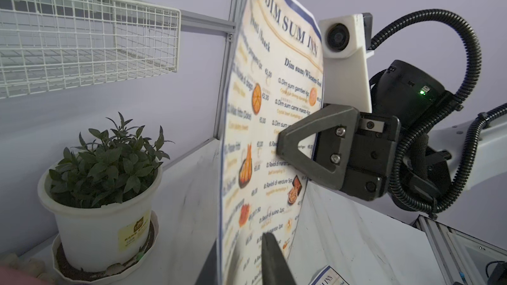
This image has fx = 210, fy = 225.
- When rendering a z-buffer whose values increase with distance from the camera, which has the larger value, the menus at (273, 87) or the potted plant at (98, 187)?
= the potted plant
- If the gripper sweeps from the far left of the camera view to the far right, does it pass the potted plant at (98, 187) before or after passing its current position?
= before
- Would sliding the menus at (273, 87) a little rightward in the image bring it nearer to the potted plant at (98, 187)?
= no
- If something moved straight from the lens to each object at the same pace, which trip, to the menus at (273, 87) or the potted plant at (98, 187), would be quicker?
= the menus
